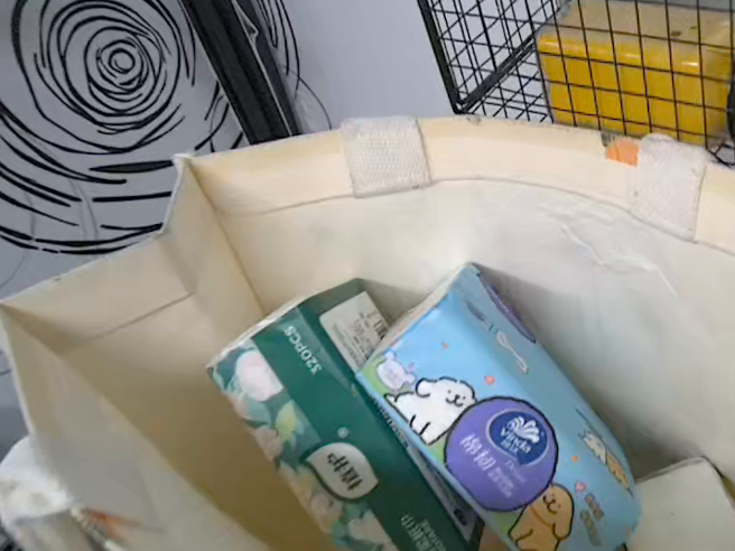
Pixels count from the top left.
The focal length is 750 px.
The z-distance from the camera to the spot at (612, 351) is 15 inches.
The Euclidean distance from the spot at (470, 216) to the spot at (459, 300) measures 3 inches.
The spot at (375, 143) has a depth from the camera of 15 inches.
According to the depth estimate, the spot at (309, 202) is 16 inches from the camera.
